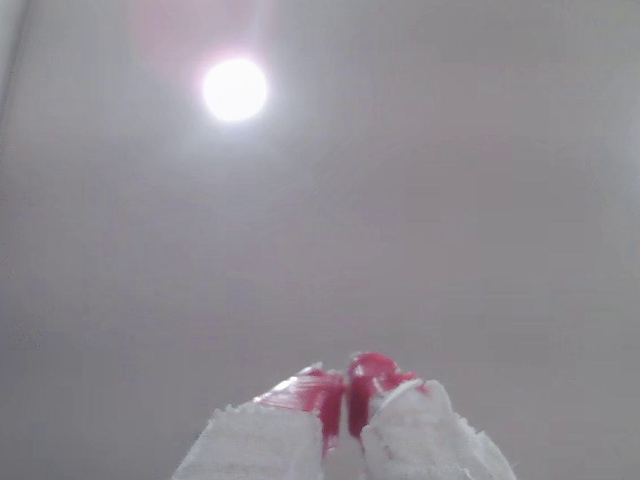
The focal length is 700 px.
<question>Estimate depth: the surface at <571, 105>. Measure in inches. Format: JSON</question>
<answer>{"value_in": 39.0}</answer>
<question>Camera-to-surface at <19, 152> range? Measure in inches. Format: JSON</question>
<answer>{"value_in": 37.9}</answer>
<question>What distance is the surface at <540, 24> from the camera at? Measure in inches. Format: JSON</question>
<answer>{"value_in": 39.5}</answer>
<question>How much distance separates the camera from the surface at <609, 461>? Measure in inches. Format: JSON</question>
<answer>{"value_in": 36.7}</answer>
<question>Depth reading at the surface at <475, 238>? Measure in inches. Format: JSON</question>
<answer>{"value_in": 38.0}</answer>
